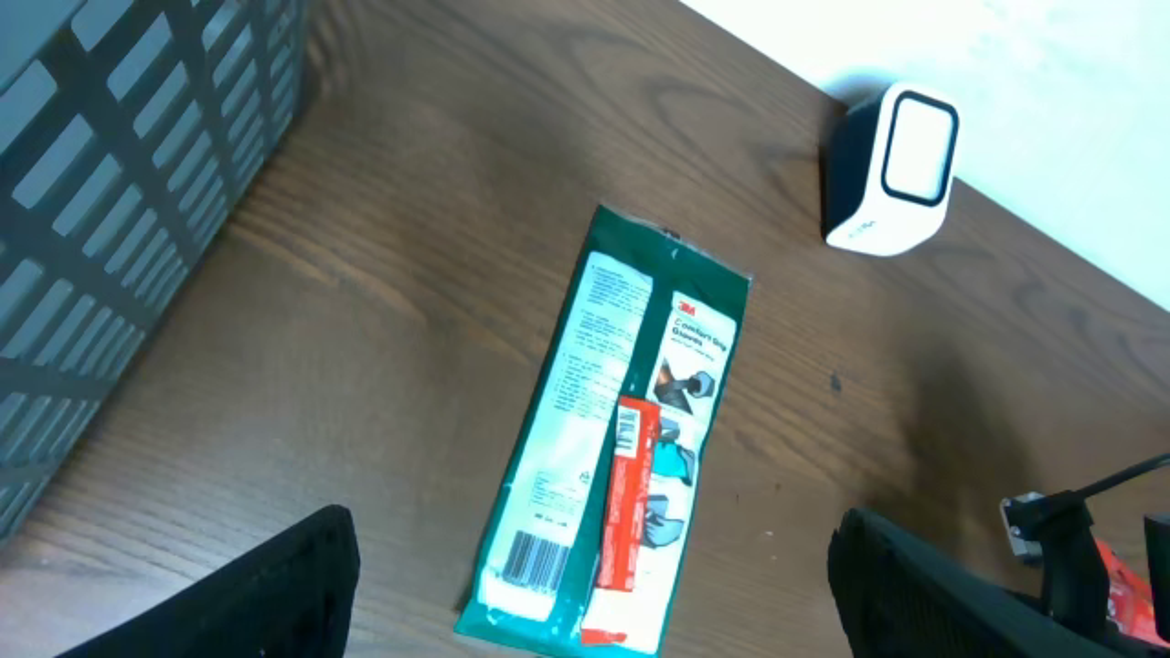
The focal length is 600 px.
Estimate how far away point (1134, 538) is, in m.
0.59
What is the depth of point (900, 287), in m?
0.54
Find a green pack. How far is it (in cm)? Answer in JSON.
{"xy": [655, 302], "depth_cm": 43.5}
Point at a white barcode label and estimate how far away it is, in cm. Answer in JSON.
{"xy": [538, 556], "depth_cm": 36.7}
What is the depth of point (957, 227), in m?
0.59
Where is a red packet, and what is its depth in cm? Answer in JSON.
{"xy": [640, 426], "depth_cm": 40.6}
